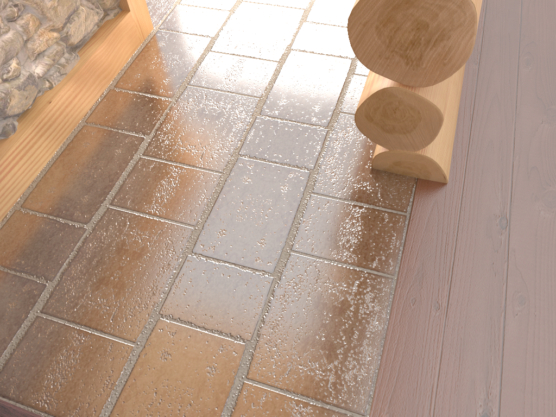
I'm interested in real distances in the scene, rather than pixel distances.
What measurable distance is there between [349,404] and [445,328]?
432 millimetres

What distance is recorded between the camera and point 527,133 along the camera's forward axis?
2197 mm

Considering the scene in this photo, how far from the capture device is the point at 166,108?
242cm

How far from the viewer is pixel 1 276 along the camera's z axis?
189 centimetres

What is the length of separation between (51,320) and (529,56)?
2.57 meters

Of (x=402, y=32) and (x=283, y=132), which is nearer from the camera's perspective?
(x=402, y=32)

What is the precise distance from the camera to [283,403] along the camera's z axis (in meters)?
1.55

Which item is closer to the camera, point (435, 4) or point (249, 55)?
point (435, 4)

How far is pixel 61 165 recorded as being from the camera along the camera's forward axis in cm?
223

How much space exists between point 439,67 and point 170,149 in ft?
4.06

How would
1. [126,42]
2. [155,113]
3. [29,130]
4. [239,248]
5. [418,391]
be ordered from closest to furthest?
[418,391] → [239,248] → [29,130] → [155,113] → [126,42]

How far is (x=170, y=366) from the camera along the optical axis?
1.64 meters

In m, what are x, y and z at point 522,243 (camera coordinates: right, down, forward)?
(0.94, 0.14, 1.86)

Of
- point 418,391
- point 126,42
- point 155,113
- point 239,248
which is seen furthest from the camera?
point 126,42

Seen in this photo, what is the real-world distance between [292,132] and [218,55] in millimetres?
735

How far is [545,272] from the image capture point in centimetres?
178

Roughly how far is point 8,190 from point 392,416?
1763mm

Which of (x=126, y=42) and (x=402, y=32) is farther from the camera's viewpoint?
(x=126, y=42)

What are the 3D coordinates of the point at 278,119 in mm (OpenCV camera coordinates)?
(4, -430, 2334)

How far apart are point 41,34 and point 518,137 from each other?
7.15 feet

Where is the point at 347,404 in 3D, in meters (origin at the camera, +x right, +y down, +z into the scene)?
(0.22, 0.63, 1.54)

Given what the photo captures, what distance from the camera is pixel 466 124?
2250mm

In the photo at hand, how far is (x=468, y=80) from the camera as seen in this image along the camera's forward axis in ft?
7.98
